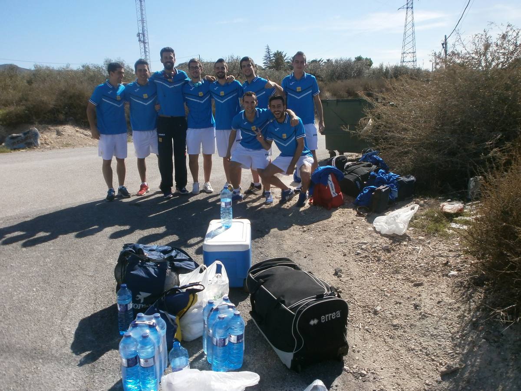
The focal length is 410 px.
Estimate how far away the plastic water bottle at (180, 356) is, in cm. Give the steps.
Opposite edges: (178, 340), (178, 371)
Real size: about 22.5 cm
Apparent size = 371 - 340 = 31 px
Depth = focal length * real size / apparent size = 410 * 22.5 / 31 = 297.6 cm
